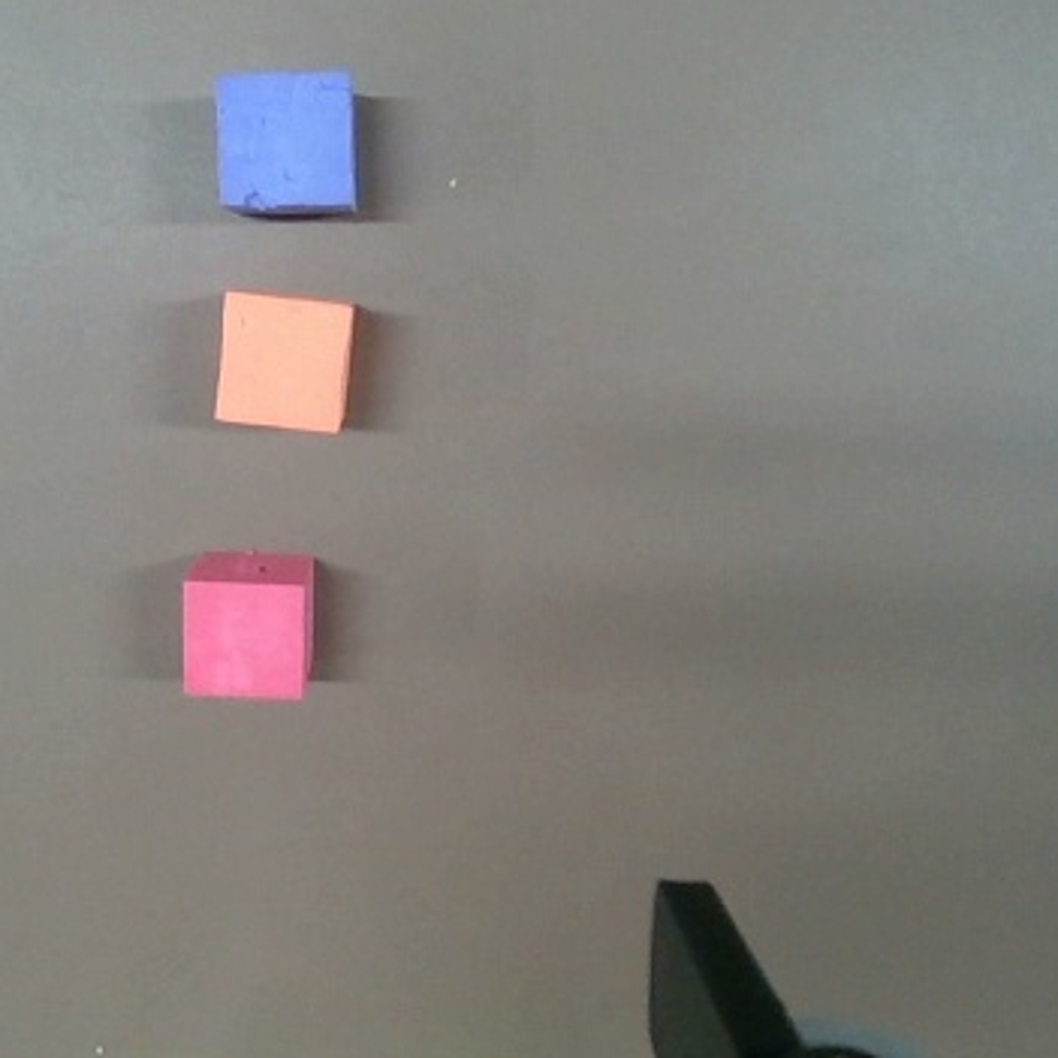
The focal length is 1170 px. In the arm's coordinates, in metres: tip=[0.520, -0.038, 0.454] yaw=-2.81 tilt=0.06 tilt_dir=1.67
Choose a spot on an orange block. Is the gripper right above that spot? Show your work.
Orange block: at (287, 360)
Where the gripper would land: (376, 497)
Offset right in the picture: about -0.039 m
Offset up in the picture: about 0.074 m
Picture right, in the arm's axes = (cos(yaw), sin(yaw)) = (cos(-2.81), sin(-2.81)) = (-0.946, -0.326)
Picture up, in the arm's axes = (-sin(yaw), cos(yaw)) = (0.326, -0.946)
Move = offset right * picture right + offset up * picture up = -0.039 * (-0.946, -0.326) + 0.074 * (0.326, -0.946) = (0.061, -0.057) m
Target = tip + move = (0.520, -0.038) + (0.061, -0.057) = (0.581, -0.095) m
Distance to move = sqrt(0.061^2 + (-0.057)^2) = 0.083 m
Lined up (within 0.02 m)? 0.083 >= 0.02, so no
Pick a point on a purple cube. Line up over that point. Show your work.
Purple cube: at (287, 143)
Where the gripper would land: (376, 497)
Offset right in the picture: about -0.036 m
Offset up in the picture: about 0.173 m
Picture right, in the arm's axes = (cos(yaw), sin(yaw)) = (cos(-2.81), sin(-2.81)) = (-0.946, -0.326)
Picture up, in the arm's axes = (-sin(yaw), cos(yaw)) = (0.326, -0.946)
Move = offset right * picture right + offset up * picture up = -0.036 * (-0.946, -0.326) + 0.173 * (0.326, -0.946) = (0.090, -0.152) m
Target = tip + move = (0.520, -0.038) + (0.090, -0.152) = (0.610, -0.190) m
Distance to move = sqrt(0.090^2 + (-0.152)^2) = 0.177 m
Lined up before moving (within 0.02 m)? 0.177 >= 0.02, so no
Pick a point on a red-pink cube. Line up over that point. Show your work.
Red-pink cube: at (245, 628)
Where the gripper would land: (376, 497)
Offset right in the picture: about -0.064 m
Offset up in the picture: about -0.056 m
Picture right, in the arm's axes = (cos(yaw), sin(yaw)) = (cos(-2.81), sin(-2.81)) = (-0.946, -0.326)
Picture up, in the arm's axes = (-sin(yaw), cos(yaw)) = (0.326, -0.946)
Move = offset right * picture right + offset up * picture up = -0.064 * (-0.946, -0.326) + (-0.056) * (0.326, -0.946) = (0.042, 0.074) m
Target = tip + move = (0.520, -0.038) + (0.042, 0.074) = (0.562, 0.036) m
Distance to move = sqrt(0.042^2 + 0.074^2) = 0.085 m
Lined up before moving (within 0.02 m)? 0.085 >= 0.02, so no
